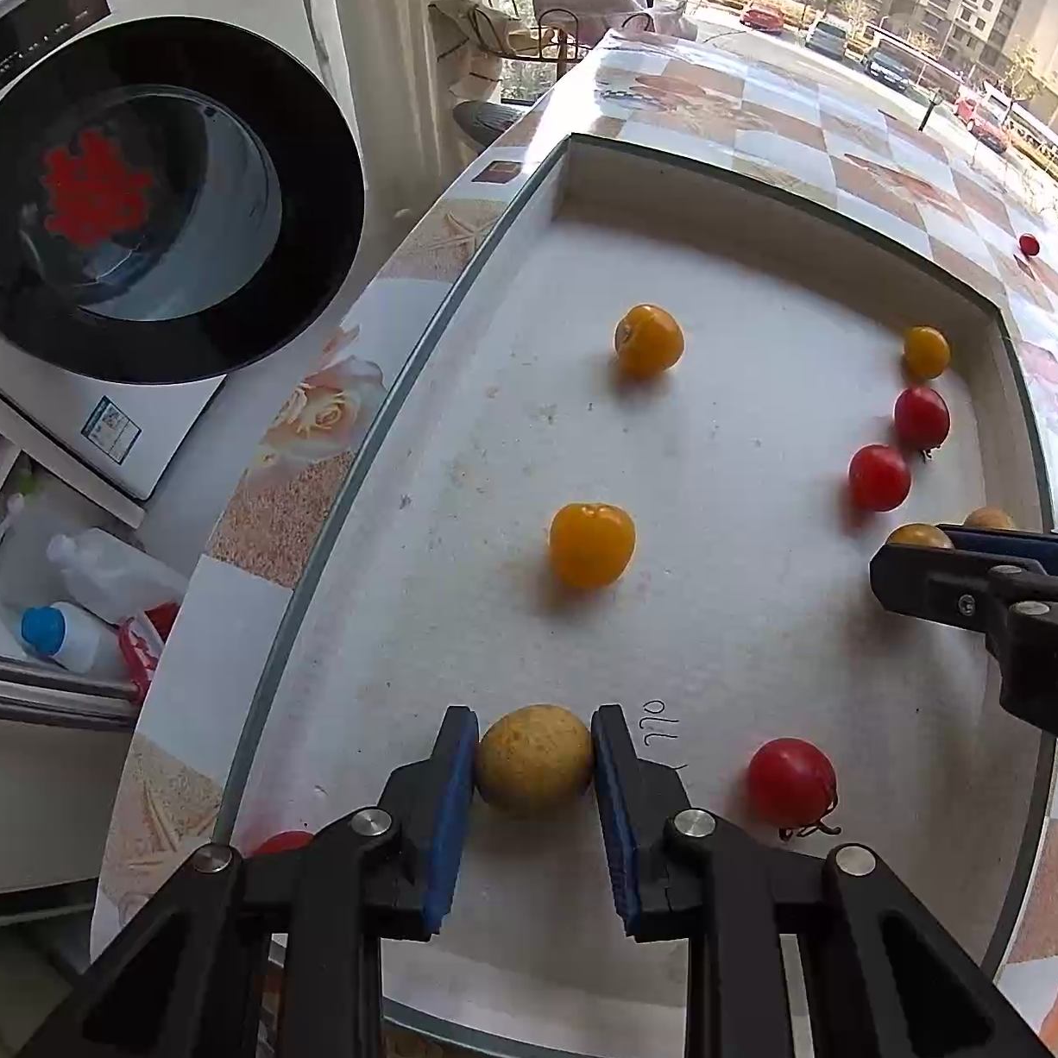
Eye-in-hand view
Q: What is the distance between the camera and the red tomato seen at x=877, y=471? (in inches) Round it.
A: 5 inches
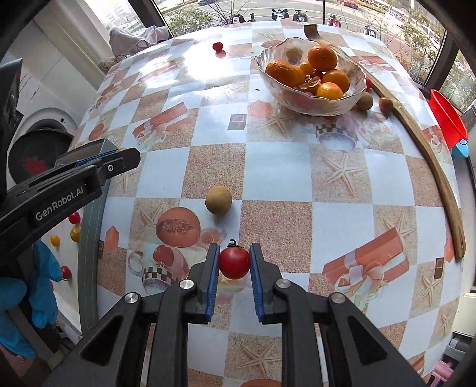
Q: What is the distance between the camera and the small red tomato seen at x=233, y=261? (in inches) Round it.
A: 4 inches
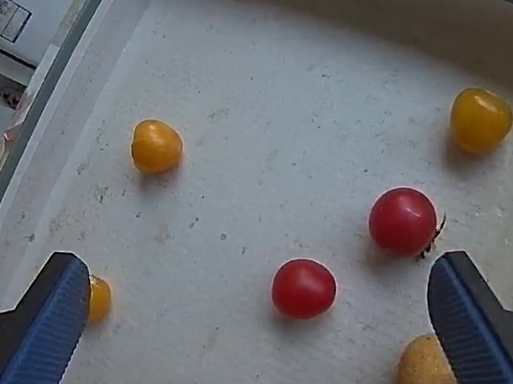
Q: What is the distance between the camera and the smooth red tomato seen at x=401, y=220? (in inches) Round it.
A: 7 inches
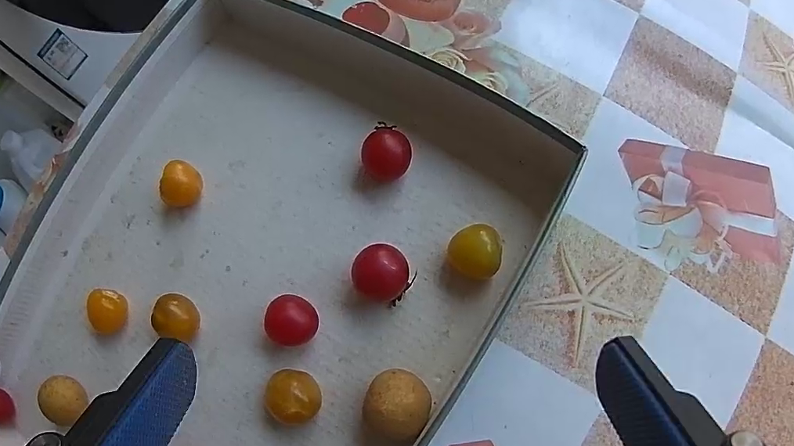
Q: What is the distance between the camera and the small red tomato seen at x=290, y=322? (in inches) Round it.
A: 7 inches
